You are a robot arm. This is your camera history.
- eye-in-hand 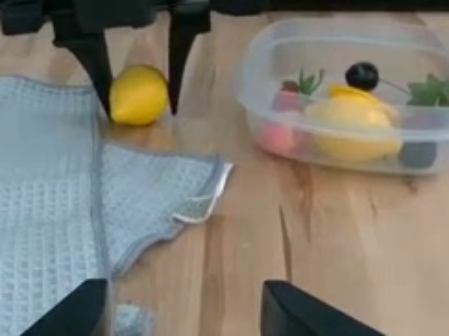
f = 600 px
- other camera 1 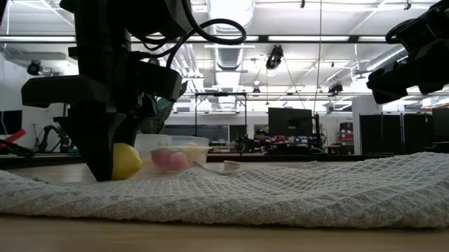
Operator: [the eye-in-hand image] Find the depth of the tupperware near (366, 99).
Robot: 39.7 centimeters
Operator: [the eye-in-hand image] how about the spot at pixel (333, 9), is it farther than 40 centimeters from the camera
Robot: yes
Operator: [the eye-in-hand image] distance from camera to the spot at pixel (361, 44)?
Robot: 50.5 centimeters
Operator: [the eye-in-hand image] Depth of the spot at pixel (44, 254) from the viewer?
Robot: 30.2 centimeters
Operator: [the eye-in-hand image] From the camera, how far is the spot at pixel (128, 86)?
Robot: 44.3 centimeters
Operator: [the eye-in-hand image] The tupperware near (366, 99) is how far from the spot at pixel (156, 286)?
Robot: 18.8 centimeters
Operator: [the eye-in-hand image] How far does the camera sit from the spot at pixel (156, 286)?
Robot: 29.9 centimeters
